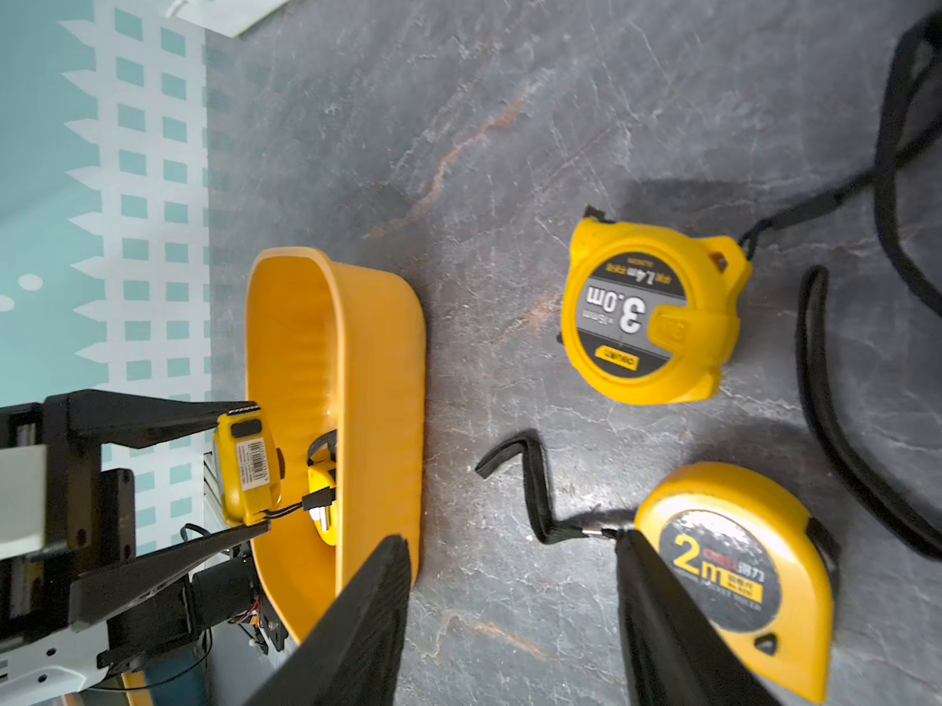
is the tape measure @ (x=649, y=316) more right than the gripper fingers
Yes.
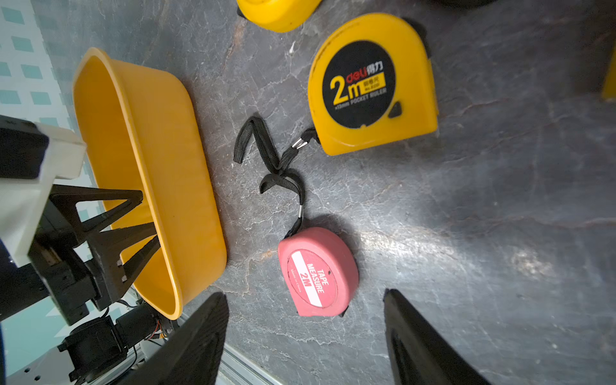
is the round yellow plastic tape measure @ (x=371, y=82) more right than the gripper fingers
Yes.
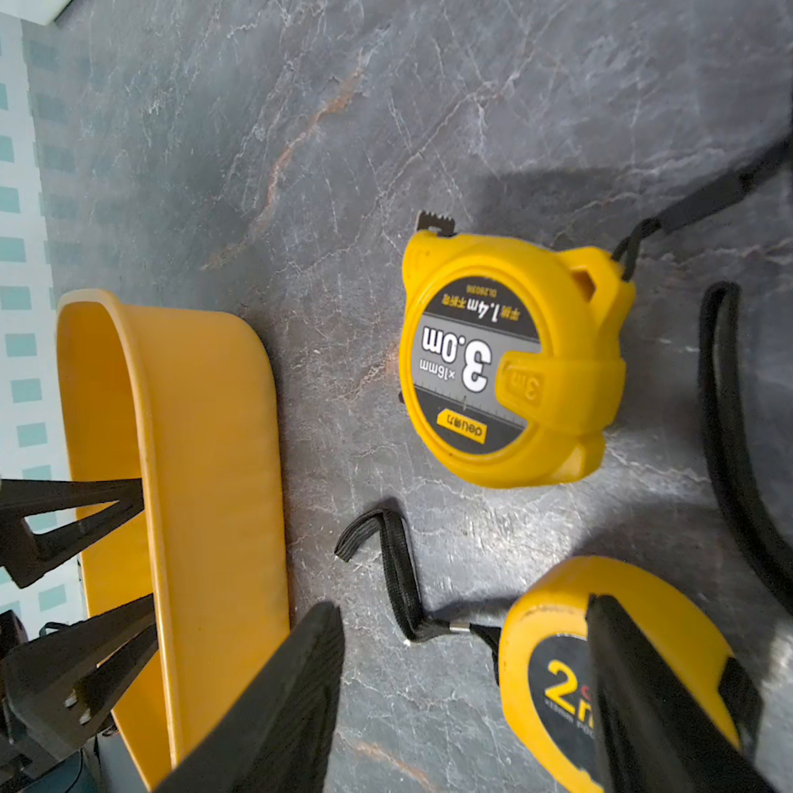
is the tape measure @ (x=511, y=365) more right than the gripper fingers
Yes.
